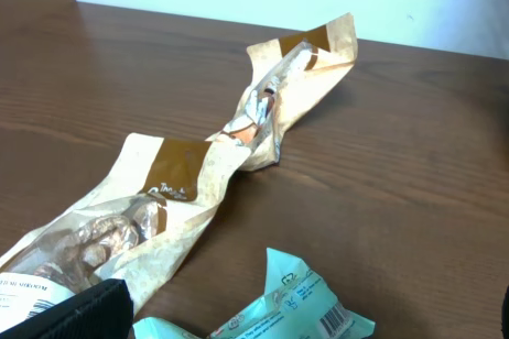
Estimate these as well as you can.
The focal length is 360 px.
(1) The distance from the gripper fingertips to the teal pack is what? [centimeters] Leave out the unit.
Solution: 10.4
